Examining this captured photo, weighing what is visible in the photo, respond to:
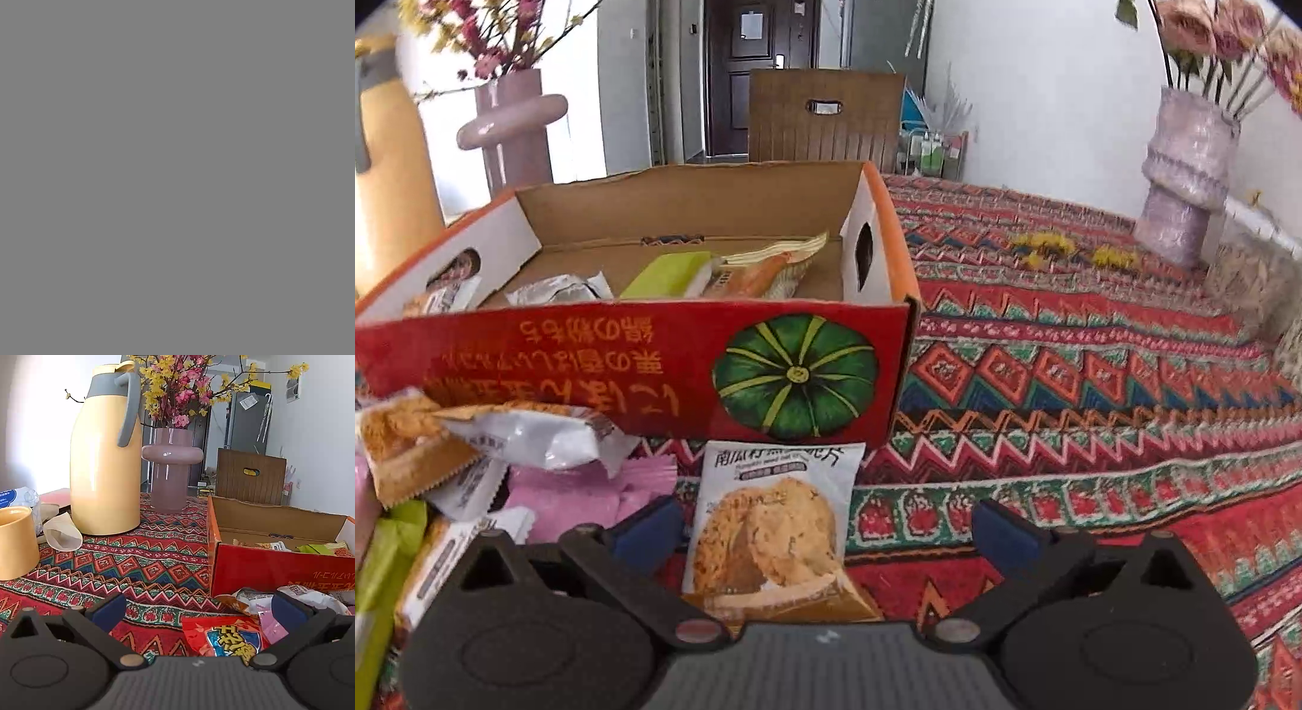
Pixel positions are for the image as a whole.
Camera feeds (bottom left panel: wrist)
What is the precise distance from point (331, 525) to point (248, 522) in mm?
197

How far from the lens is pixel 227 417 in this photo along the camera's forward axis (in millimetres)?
2925

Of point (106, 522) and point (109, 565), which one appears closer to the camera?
point (109, 565)

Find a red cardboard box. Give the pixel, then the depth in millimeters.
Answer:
(294, 571), 223 millimeters

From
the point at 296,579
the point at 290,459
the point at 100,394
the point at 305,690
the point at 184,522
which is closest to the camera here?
the point at 305,690

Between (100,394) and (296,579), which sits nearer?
(296,579)

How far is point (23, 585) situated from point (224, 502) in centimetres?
36.8

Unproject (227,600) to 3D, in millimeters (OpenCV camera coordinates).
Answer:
(49, 69, 219)

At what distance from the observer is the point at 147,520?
1.569ft

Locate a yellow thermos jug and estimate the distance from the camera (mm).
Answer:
[105, 463], 348 mm

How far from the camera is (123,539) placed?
387mm

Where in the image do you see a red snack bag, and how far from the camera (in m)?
[226,636], 0.159 m

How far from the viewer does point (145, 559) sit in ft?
1.069

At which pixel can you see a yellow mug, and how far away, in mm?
(4, 542), 226 mm

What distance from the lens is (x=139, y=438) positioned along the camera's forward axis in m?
0.379

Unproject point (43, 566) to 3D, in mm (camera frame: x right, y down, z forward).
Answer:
(-195, 46, 286)

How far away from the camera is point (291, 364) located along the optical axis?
1.782 metres

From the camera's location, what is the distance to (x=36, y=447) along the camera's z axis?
2.540m

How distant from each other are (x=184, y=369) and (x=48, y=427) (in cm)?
291.3

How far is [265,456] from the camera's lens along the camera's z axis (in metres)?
1.168

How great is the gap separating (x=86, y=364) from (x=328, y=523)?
10.128ft
